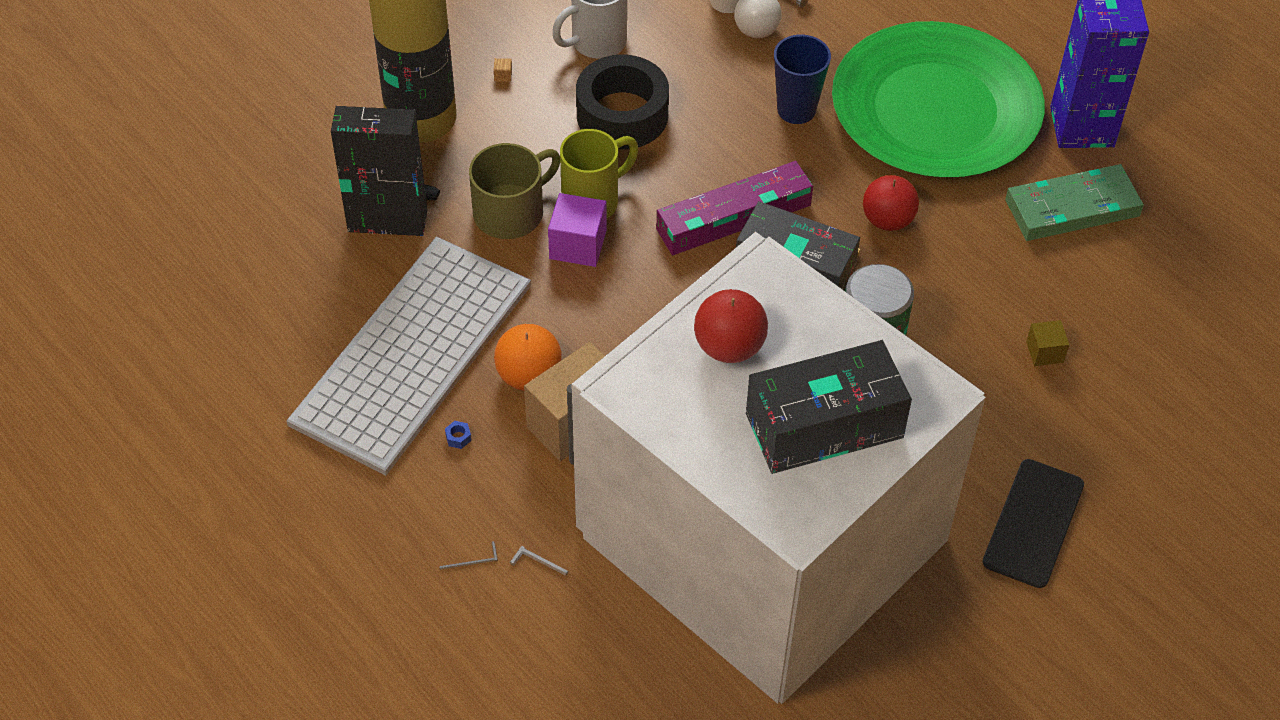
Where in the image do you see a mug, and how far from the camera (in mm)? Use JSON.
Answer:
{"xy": [594, 27], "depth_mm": 2490}

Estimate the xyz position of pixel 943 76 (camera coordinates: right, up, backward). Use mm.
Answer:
(381, 356, -2516)

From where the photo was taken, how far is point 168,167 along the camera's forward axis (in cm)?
242.1

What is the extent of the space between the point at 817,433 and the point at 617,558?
1.157 feet

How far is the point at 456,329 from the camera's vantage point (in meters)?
2.262

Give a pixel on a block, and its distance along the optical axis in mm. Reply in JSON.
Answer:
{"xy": [502, 69], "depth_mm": 2492}

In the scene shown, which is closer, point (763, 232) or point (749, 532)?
point (749, 532)

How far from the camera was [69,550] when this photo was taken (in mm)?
2109

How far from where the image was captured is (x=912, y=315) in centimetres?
230.1

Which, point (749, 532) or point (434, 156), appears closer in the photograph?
point (749, 532)

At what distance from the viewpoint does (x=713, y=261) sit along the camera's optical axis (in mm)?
2344

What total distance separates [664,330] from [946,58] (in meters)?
0.770

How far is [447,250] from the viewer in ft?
7.639

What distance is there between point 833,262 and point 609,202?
0.286 metres

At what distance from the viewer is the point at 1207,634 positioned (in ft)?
6.772

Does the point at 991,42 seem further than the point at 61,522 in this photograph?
Yes

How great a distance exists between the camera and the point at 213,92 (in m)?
2.494

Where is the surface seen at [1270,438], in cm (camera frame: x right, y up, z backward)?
(69.5, -8.7, -220.7)

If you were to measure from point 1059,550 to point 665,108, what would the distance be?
72.9 cm
